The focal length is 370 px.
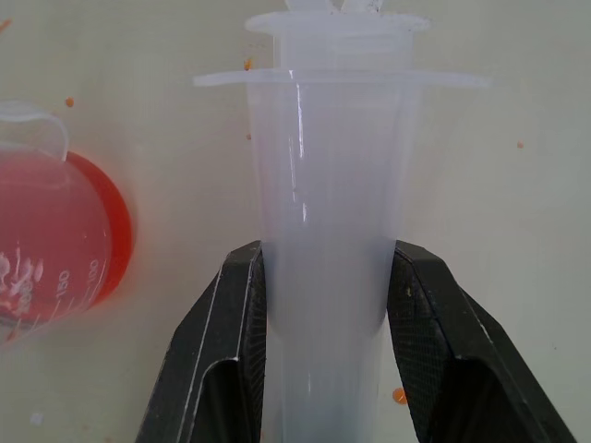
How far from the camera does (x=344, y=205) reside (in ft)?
0.259

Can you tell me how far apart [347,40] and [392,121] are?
0.022 metres

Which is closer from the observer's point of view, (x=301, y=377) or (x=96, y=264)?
(x=301, y=377)

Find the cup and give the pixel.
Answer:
(51,239)

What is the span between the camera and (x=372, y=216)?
8.1cm

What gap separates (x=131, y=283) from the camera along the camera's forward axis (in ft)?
0.475

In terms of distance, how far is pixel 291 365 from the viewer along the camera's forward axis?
9.5 centimetres

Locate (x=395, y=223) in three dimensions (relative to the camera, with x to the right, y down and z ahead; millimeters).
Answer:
(30, 1, 106)

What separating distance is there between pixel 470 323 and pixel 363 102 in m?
0.047

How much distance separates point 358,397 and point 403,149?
67 mm

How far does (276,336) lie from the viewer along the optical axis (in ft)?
0.307

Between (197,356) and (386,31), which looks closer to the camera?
(197,356)

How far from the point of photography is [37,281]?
0.355ft

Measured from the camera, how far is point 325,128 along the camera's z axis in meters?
0.075

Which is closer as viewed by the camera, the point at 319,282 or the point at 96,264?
the point at 319,282

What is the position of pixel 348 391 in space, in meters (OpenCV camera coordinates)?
(0.014, 0.045, 0.096)

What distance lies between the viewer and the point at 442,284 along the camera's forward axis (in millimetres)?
69

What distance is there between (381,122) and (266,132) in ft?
0.083
